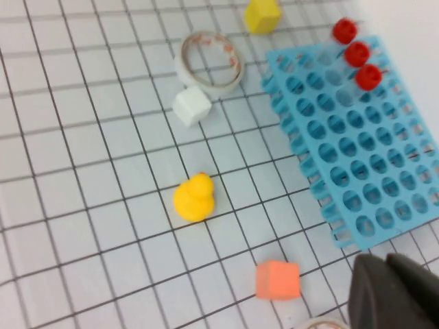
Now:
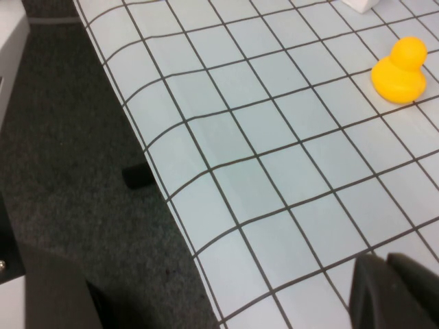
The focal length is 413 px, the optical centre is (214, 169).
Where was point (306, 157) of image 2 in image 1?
[101, 267]
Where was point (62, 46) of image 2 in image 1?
out of view
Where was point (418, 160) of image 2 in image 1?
[189, 272]
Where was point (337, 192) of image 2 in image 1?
[117, 300]
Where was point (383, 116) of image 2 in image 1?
[174, 231]
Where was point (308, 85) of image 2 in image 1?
[122, 197]
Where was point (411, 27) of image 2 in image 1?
[227, 143]
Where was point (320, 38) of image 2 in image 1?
[145, 150]
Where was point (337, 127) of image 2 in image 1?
[135, 239]
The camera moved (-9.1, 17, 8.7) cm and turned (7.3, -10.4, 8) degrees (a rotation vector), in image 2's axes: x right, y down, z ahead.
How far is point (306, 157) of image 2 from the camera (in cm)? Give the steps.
Match in image 1: (101, 267)
Lens distortion: small
Without the rotation = (101, 267) rotated by (-7.3, 10.4, -8) degrees = (194, 331)
Parallax in y = 331 - 157 = 174 px
Pixels from centre = 331 - 169 = 162 px
Depth = (focal length * move down - pixels from centre * move ahead) / parallax = (413 * 17 - 162 * 8.7) / 174 = (7021 - 1409.4) / 174 = 5611.6 / 174 = 32.3 cm
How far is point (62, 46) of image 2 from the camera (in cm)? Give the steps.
Match in image 1: out of view, so can't triangulate
Depth ~ 124.3 cm
